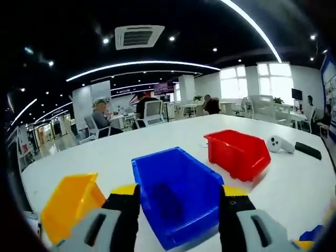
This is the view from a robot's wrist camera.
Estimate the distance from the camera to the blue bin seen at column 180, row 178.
0.240 m
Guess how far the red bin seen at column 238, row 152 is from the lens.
0.202 m
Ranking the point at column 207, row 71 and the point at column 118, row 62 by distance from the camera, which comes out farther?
The point at column 207, row 71
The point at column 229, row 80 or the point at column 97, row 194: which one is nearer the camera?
The point at column 97, row 194
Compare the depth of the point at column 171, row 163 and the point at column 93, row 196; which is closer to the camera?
The point at column 93, row 196
